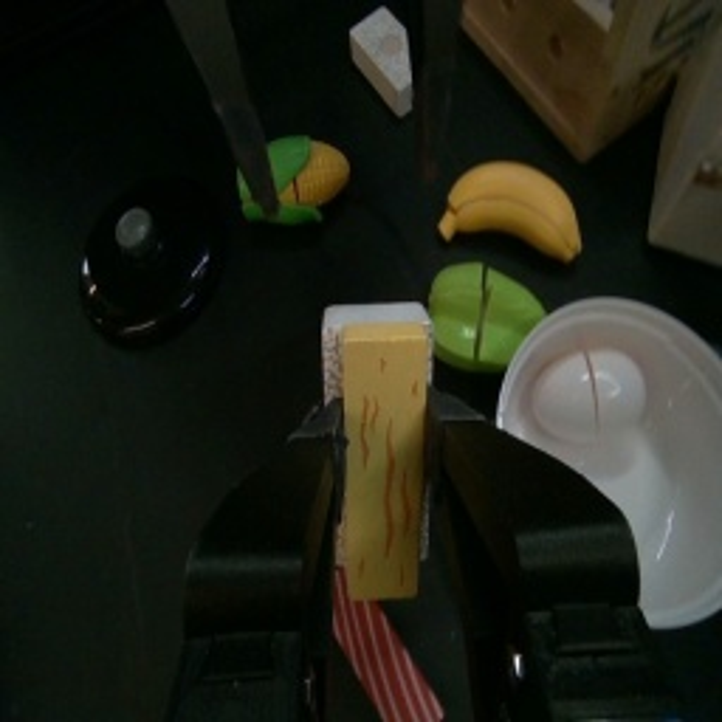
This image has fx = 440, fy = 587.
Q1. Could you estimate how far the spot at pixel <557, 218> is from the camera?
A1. around 288 millimetres

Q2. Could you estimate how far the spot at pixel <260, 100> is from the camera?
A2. around 401 millimetres

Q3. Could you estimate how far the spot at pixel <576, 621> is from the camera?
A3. around 71 millimetres

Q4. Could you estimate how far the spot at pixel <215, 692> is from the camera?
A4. around 68 millimetres

